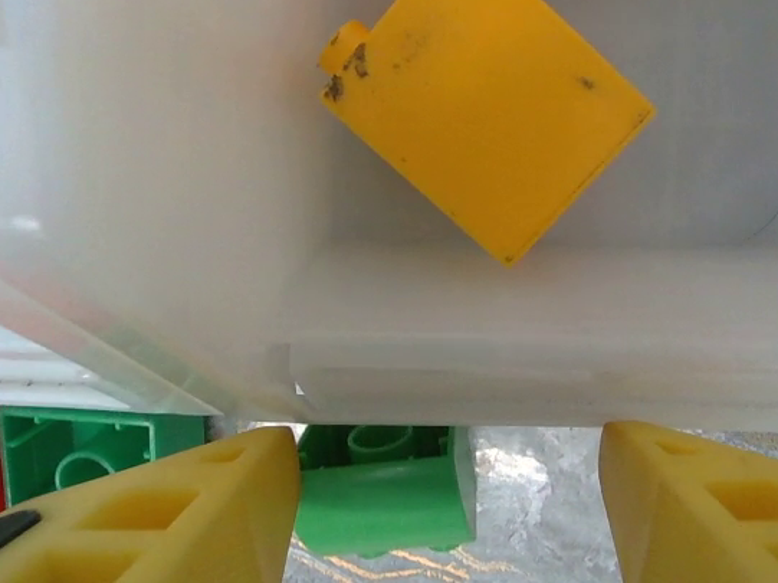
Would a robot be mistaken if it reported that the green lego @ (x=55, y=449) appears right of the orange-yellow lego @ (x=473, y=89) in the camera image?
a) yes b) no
a
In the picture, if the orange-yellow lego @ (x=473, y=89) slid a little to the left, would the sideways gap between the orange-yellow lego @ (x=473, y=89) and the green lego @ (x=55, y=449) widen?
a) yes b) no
b
